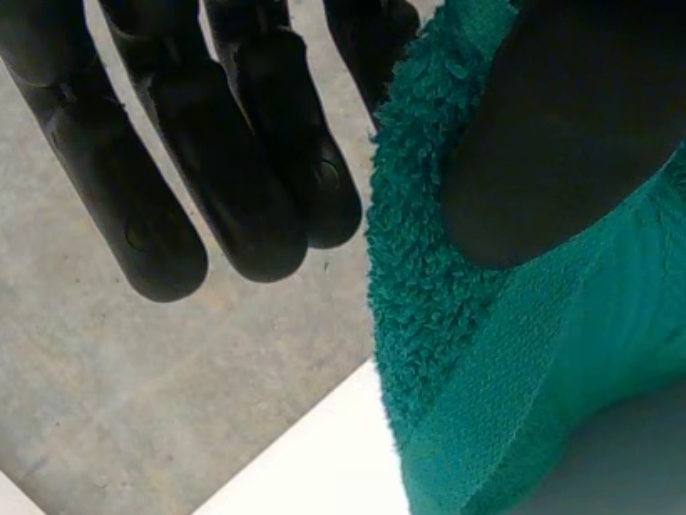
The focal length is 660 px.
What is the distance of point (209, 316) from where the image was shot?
24.89 inches

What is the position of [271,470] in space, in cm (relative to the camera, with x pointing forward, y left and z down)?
(58.2, 6.4, 19.3)

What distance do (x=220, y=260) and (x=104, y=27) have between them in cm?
23.4

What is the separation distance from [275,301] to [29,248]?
0.763ft

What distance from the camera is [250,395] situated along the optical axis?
0.643m

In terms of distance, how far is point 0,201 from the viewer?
0.595m

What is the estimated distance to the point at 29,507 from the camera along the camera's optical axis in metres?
0.587

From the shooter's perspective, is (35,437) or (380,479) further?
(35,437)

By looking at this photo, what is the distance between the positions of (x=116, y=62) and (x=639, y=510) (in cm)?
55.1

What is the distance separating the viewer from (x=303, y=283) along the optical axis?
64.6 cm

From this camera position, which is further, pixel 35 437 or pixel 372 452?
pixel 35 437

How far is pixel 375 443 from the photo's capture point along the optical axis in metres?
0.472

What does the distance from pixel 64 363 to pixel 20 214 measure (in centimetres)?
14.4

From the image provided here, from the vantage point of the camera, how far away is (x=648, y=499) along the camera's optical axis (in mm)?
249

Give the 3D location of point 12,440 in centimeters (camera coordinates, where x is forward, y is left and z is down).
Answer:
(60.7, 31.3, 17.4)

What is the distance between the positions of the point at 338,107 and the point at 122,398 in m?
0.349

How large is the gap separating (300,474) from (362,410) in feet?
0.239

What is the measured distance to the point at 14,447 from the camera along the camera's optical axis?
608 mm

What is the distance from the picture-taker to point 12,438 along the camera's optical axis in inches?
23.91

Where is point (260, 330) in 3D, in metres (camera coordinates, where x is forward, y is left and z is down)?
(0.641, 0.081, 0.072)
